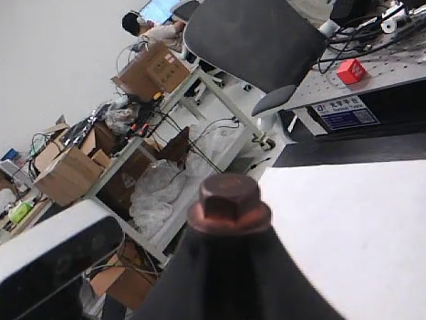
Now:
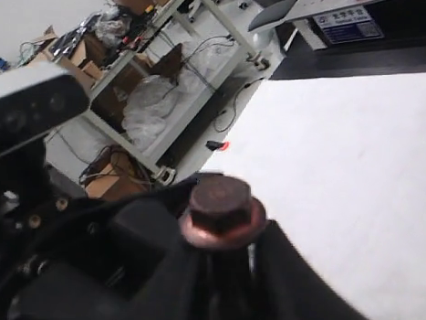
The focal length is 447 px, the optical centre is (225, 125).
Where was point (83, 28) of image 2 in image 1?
[94, 118]
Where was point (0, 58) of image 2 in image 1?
[11, 149]
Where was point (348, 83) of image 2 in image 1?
[349, 170]
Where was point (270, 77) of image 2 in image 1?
[274, 163]
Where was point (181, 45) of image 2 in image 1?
[187, 128]
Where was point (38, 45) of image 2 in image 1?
[49, 135]
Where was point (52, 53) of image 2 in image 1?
[62, 143]
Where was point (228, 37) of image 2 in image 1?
[233, 119]
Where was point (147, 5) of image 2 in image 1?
[155, 92]
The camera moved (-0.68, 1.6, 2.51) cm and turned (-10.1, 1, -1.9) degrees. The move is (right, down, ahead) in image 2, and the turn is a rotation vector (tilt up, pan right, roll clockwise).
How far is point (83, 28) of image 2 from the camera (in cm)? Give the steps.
In image 1: (94, 118)
Lens distortion: small
Without the rotation = (94, 118) rotated by (10.1, -1, 1.9) degrees = (84, 33)
Parallax in y = 33 − 28 = 5 px, too small to triangulate
Depth ≈ 265.1 cm
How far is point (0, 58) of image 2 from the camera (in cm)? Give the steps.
In image 1: (11, 149)
Lens distortion: small
Without the rotation = (11, 149) rotated by (10.1, -1, 1.9) degrees = (0, 62)
Parallax in y = 62 − 58 = 4 px, too small to triangulate
Depth ≈ 408.8 cm
